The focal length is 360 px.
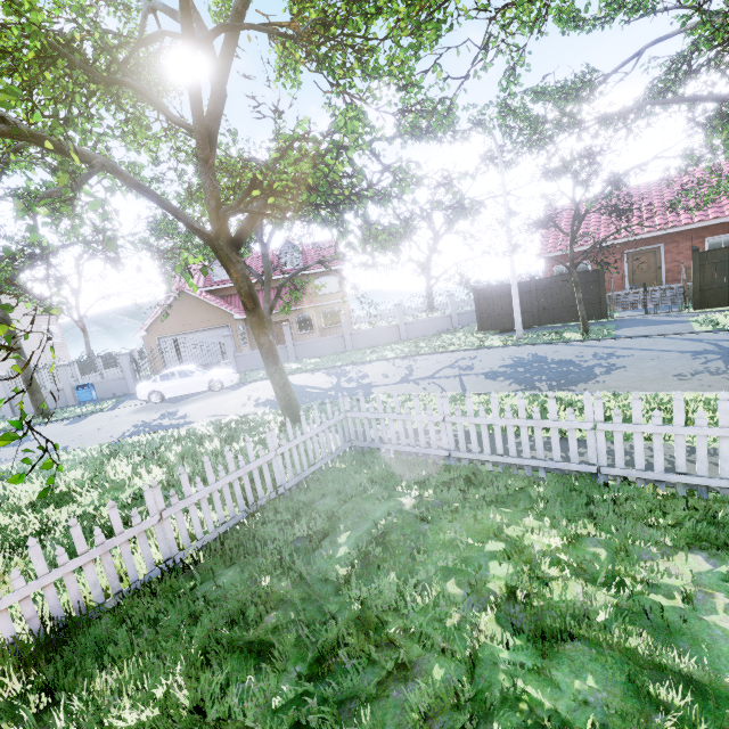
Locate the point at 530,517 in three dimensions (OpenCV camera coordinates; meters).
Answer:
(1.87, 1.73, 4.11)

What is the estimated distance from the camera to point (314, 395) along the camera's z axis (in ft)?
42.9

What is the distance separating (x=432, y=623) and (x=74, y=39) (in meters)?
11.1

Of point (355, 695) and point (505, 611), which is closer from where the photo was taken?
point (355, 695)

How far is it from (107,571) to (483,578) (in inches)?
149

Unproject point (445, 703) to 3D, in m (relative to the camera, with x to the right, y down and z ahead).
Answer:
(0.54, 2.23, 2.40)

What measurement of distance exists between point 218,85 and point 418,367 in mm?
10671

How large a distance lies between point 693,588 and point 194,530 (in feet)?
17.6

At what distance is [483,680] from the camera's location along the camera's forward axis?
2422mm

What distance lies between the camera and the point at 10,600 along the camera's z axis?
3.18 metres

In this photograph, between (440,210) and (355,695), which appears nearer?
(355,695)

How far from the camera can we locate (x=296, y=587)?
12.0 feet

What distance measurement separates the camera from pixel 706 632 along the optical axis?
2562 mm

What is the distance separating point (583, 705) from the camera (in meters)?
2.26

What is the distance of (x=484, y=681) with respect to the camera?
8.17ft

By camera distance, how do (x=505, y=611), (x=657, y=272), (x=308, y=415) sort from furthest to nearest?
1. (x=657, y=272)
2. (x=308, y=415)
3. (x=505, y=611)

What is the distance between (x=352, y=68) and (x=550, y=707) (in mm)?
10550

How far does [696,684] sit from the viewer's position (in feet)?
7.43

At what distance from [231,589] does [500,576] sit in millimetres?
2570

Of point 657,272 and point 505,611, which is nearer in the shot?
point 505,611

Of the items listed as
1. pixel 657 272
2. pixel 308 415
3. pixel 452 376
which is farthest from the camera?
pixel 657 272

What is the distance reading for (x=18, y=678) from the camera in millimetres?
3072

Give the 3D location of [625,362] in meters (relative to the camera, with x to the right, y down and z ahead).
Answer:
(7.32, -0.05, 10.21)
